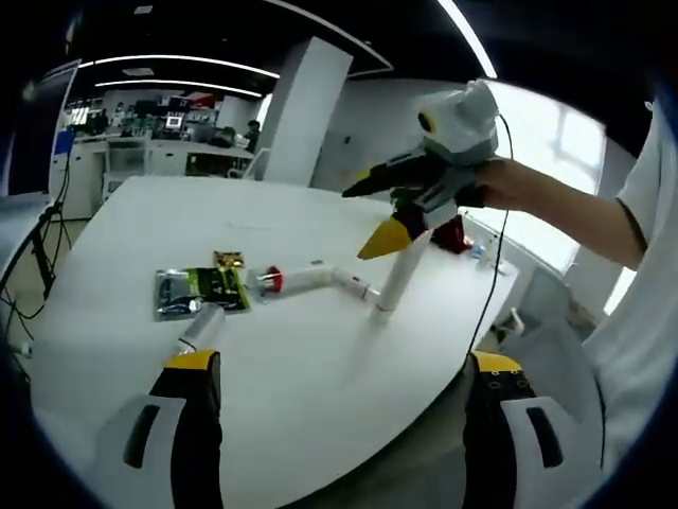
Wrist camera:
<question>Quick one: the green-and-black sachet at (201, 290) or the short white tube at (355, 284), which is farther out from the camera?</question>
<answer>short white tube</answer>
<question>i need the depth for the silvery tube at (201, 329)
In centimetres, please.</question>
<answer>22.5</answer>
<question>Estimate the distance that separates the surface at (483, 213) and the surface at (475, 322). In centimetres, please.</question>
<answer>208.0</answer>
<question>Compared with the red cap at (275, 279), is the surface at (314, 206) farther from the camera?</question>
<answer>yes</answer>
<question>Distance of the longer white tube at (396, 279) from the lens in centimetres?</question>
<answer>35.8</answer>
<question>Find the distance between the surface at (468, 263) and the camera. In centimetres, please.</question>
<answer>101.0</answer>
